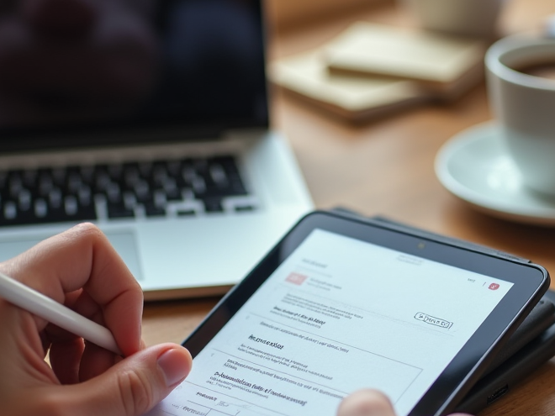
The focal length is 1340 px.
the stack of sticky notes distance from lens	94.5 cm
the stack of sticky notes long side	15.0 cm
